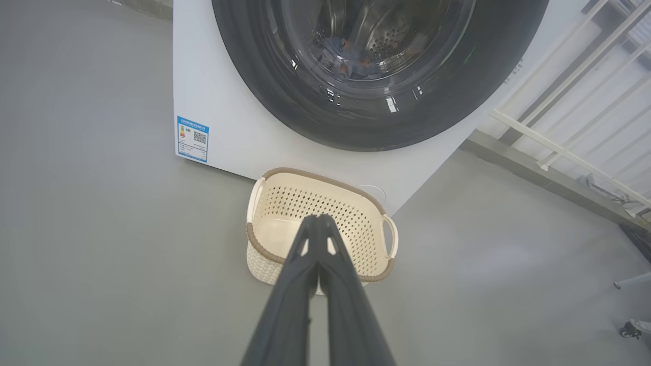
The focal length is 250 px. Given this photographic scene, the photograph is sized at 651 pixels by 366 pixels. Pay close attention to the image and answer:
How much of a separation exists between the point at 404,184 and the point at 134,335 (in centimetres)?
55.2

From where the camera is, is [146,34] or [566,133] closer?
[146,34]

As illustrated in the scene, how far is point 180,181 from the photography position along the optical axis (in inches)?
20.84

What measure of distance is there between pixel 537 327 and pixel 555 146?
3.662ft

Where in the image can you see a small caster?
[630, 330]

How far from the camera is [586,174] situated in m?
1.423

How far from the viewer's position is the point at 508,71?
14.35 inches

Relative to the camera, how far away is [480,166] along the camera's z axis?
4.010 ft

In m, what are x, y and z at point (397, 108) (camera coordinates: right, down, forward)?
(0.125, -0.119, 0.427)

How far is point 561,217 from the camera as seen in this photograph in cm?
118.9

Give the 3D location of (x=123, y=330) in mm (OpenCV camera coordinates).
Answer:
(-281, 214, 331)

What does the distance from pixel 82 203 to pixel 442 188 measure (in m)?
1.006

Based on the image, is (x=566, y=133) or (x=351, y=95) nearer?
(x=351, y=95)

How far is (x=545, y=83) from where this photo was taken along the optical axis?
1.148 metres

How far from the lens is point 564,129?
126.8 cm

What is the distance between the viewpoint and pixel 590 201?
1369 millimetres

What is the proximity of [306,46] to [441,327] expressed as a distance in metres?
0.628

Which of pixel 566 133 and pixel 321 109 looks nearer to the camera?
pixel 321 109

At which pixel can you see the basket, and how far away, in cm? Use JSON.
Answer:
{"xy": [323, 182], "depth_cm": 52.4}
